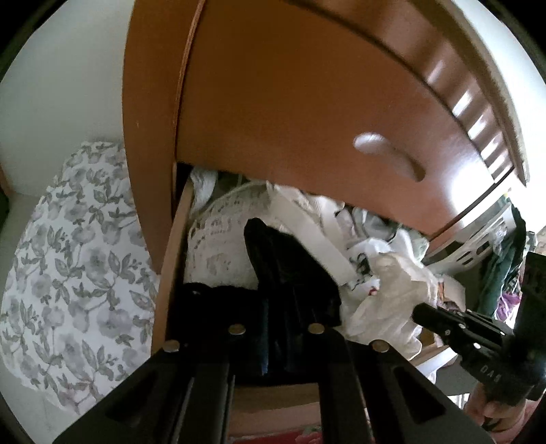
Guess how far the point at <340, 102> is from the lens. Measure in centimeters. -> approx. 12.1 cm
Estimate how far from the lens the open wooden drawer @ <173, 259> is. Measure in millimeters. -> approx. 154 mm
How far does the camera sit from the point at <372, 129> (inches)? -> approx. 5.4 in
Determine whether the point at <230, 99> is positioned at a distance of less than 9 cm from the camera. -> no
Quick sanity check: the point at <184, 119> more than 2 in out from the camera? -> yes
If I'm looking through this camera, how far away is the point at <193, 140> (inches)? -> approx. 5.7 in
